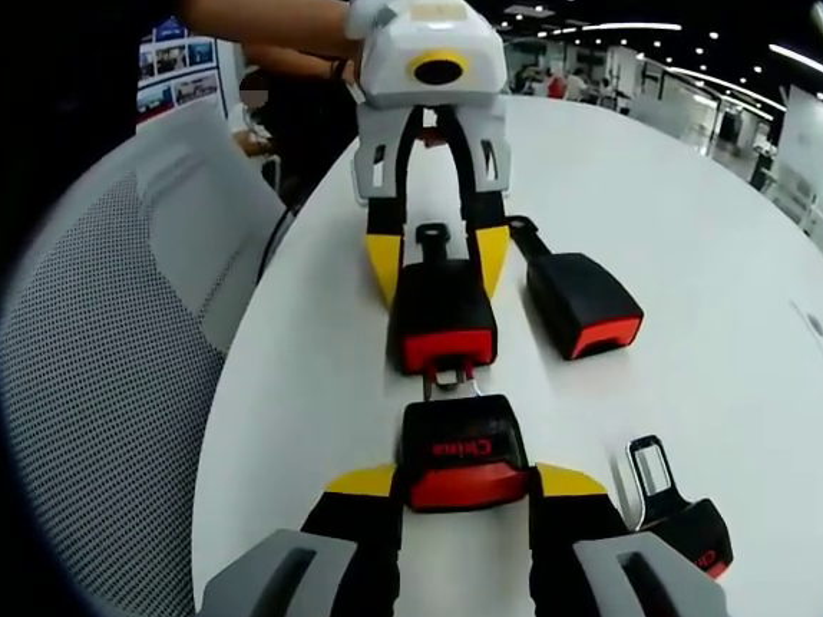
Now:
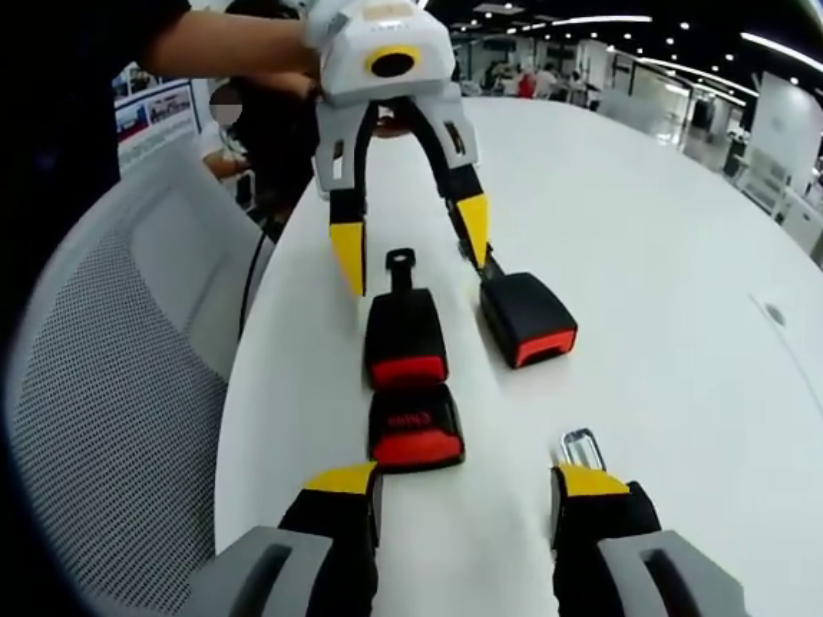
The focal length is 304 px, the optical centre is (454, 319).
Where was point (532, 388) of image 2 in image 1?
[588, 383]
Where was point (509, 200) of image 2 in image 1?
[551, 186]
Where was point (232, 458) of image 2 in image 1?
[219, 445]
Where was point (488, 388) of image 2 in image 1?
[538, 381]
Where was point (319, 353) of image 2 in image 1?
[334, 329]
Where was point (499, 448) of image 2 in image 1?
[551, 454]
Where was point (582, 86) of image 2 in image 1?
[612, 93]
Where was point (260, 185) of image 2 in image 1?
[284, 171]
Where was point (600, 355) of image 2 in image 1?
[658, 351]
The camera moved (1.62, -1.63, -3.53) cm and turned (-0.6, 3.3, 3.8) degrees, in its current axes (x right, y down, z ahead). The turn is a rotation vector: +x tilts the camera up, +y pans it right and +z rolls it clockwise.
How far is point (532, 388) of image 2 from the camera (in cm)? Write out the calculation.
In image 1: (588, 383)
Lens distortion: too large to triangulate
Estimated depth ≈ 19.7 cm
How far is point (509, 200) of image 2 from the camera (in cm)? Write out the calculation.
In image 1: (551, 186)
Lens distortion: too large to triangulate
Estimated depth ≈ 38.0 cm
